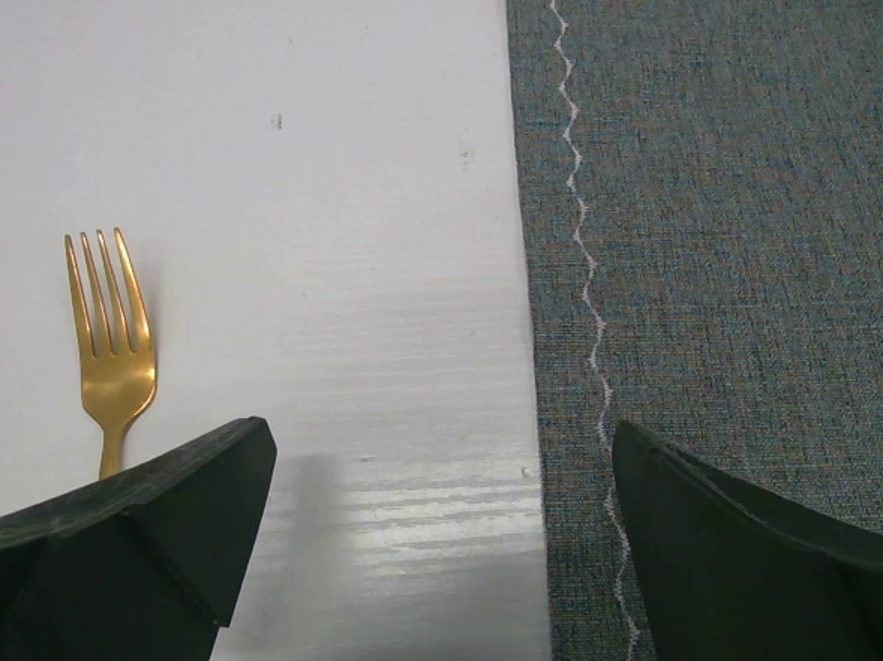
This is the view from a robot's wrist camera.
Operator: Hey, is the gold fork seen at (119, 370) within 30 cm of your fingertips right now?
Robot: yes
